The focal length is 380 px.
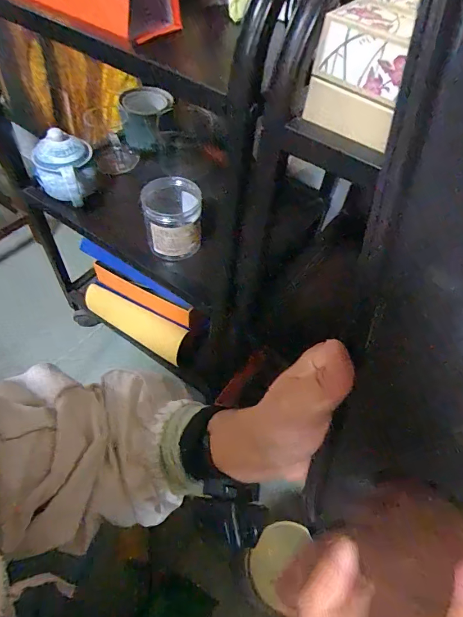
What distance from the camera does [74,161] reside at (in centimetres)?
56.7

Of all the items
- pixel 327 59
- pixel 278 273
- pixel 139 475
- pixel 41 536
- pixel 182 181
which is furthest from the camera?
pixel 278 273

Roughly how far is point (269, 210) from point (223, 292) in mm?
177

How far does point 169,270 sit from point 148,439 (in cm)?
32.2

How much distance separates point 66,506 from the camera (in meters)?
0.306

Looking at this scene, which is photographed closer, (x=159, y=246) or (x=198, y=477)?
(x=198, y=477)

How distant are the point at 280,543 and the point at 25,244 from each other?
0.989 m

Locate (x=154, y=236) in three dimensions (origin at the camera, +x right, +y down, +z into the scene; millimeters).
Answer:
(-111, -103, 552)

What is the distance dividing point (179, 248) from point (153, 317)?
259mm

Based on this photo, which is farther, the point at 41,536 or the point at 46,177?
the point at 46,177

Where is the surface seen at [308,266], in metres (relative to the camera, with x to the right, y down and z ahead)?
(0.119, -0.065, 0.594)

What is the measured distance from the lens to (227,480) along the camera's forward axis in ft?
0.985

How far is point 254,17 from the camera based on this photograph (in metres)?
0.260

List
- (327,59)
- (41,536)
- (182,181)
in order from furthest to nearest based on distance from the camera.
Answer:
(182,181)
(41,536)
(327,59)

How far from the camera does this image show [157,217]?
520 millimetres

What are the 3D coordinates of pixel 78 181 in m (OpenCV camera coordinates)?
(-0.248, -0.206, 0.620)

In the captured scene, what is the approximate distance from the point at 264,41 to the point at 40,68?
1.677ft

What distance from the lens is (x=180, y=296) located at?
666mm

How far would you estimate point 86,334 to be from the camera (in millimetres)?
927

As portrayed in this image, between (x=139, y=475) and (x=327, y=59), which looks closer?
(x=327, y=59)

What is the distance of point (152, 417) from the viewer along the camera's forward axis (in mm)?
351

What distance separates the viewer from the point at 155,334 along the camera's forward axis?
799mm

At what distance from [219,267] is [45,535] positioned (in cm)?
40.8
